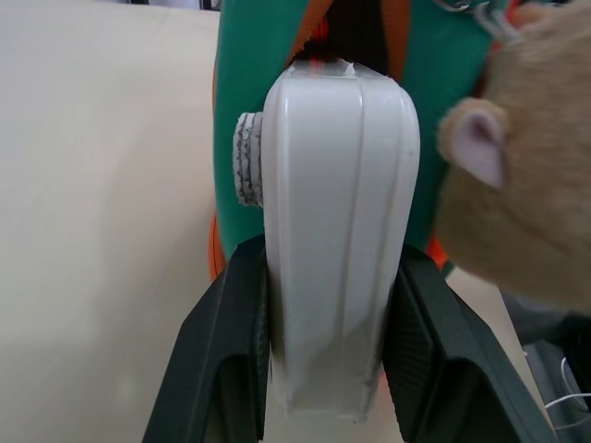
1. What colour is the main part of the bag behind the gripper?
Green
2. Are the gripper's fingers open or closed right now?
Closed around an object
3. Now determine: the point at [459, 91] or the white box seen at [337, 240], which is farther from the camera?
the point at [459, 91]
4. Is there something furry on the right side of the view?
Yes, a plush toy
